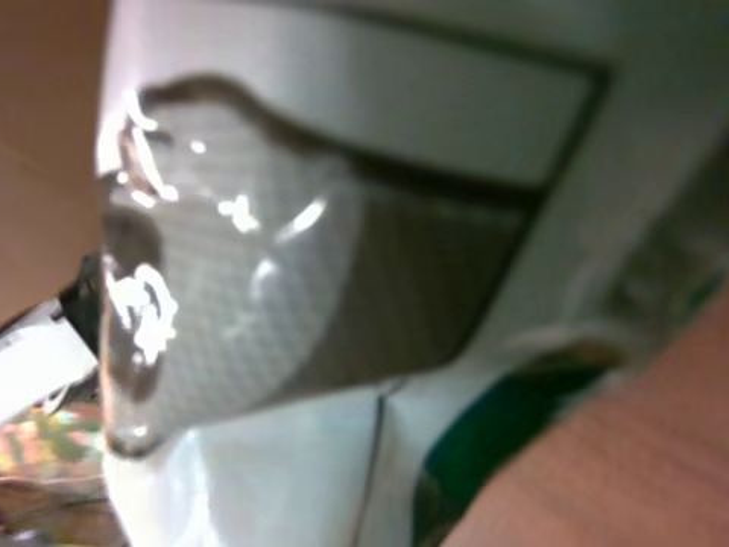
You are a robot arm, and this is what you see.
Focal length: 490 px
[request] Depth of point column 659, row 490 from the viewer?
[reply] 0.359 metres
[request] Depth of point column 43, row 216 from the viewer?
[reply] 0.921 metres
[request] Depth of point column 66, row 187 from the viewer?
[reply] 0.912 metres
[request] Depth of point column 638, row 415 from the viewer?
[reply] 0.386 metres
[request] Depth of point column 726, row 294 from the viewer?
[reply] 0.381 metres
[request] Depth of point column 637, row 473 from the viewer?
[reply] 0.372 metres
